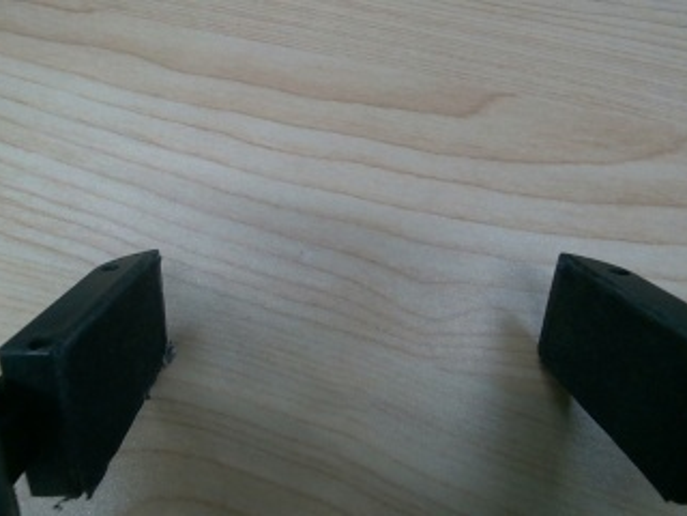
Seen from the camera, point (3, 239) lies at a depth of 109 millimeters.
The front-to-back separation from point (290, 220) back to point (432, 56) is 30 millimeters.
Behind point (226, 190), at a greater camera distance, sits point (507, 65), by 27 millimeters.
